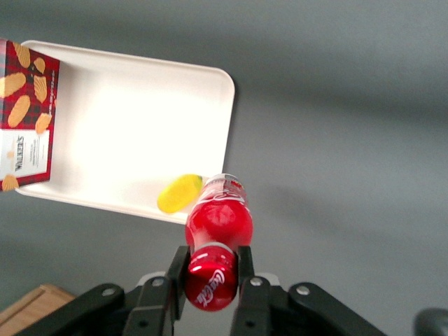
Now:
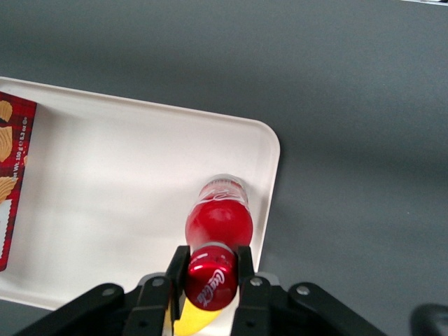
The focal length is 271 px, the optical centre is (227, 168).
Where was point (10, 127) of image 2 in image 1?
[44, 77]
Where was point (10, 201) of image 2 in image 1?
[48, 132]
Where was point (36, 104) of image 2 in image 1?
[59, 61]
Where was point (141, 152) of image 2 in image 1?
[138, 95]
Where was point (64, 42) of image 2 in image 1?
[75, 12]
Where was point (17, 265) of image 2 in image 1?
[57, 177]
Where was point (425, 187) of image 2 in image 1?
[340, 118]
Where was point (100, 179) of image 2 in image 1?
[109, 115]
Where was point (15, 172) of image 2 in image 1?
[49, 111]
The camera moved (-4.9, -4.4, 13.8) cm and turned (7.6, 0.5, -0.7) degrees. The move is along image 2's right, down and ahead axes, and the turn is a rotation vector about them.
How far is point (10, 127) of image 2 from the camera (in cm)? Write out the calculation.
Match in image 1: (44, 77)
Lens distortion: small
With the camera's turn undone = (44, 77) rotated by (-7.6, -0.5, 0.7) degrees = (48, 113)
Parallax in x = 48 - 10 = 38 px
Pixels from centre = 48 - 227 = -179 px
Depth = (focal length × move right - pixels from centre × move ahead) / parallax = (271 × (-4.9) - (-179) × 13.8) / 38 = (-1327.9 - (-2470.2)) / 38 = 1142.3 / 38 = 30.1 cm
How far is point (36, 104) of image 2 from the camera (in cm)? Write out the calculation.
Match in image 1: (59, 61)
Lens distortion: small
With the camera's turn undone = (59, 61) rotated by (-7.6, -0.5, 0.7) degrees = (64, 98)
Parallax in x = 64 - 36 = 28 px
Pixels from centre = 64 - 227 = -163 px
Depth = (focal length × move right - pixels from centre × move ahead) / parallax = (271 × (-4.9) - (-163) × 13.8) / 28 = (-1327.9 - (-2249.4)) / 28 = 921.5 / 28 = 32.9 cm
